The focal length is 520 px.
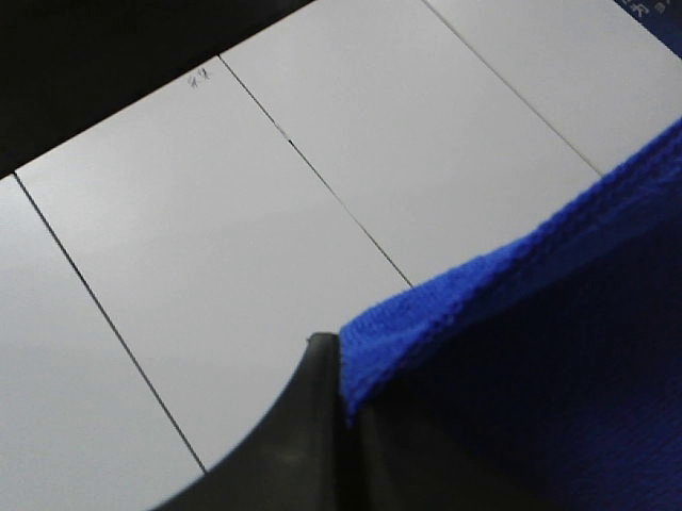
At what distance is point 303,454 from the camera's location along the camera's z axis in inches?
2.80

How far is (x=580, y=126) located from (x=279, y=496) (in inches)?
39.92

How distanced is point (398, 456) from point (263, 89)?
920mm

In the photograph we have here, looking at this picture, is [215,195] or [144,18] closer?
[215,195]

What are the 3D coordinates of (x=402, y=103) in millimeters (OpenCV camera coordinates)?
(114, -231, 945)

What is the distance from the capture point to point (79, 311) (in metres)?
0.772

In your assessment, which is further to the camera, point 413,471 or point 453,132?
point 453,132

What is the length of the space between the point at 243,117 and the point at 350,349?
851 mm

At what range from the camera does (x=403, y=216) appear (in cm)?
86.2

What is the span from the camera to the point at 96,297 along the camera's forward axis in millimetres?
781

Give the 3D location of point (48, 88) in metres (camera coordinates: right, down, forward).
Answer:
(-1.138, -0.563, 2.082)

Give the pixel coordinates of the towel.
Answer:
(533, 351)

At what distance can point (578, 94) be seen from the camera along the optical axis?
973 millimetres

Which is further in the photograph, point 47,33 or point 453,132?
point 47,33

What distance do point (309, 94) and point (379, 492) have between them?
3.025ft

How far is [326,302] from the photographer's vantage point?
2.625 ft

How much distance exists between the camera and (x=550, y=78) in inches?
38.74

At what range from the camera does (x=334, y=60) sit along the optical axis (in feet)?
3.187
